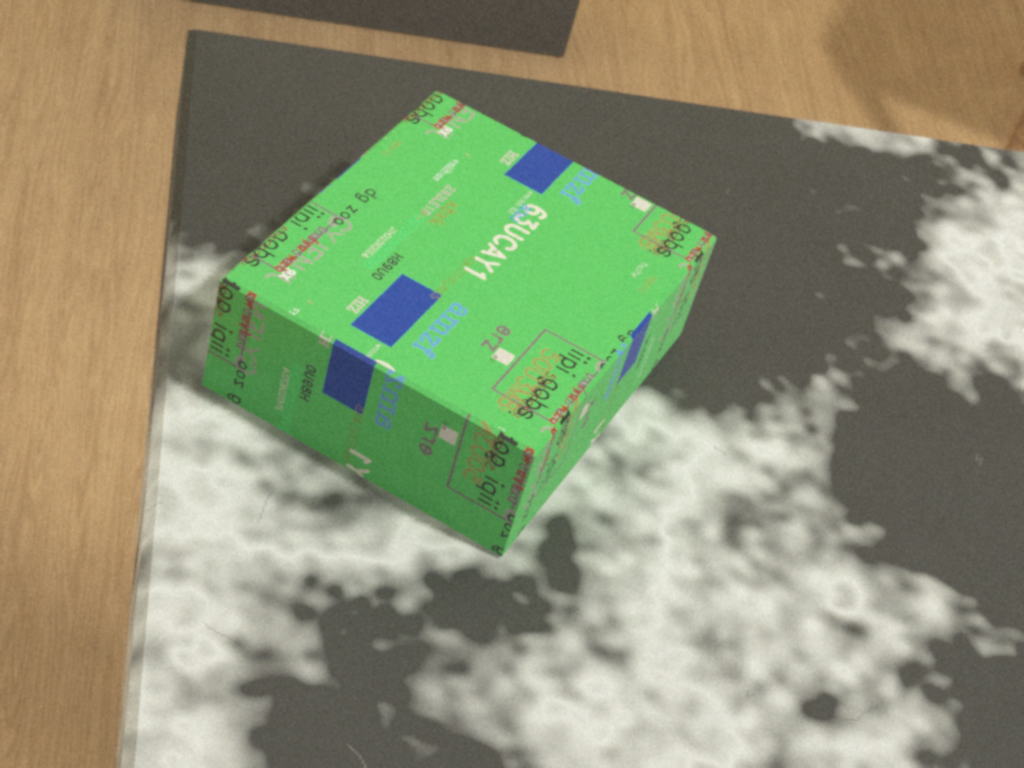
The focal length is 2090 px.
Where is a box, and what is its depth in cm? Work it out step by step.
Location: (456, 317)
Endpoints: (294, 216), (622, 404)
Apparent span = sqrt((622 - 294)^2 + (404 - 216)^2) = 378 px
Actual span: about 7.6 cm
Distance from the camera = focal length * actual span / apparent span = 2090 * 7.6 / 378 = 42.0 cm
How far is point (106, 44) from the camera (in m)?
2.001
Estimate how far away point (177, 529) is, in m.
0.384
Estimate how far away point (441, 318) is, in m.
0.396
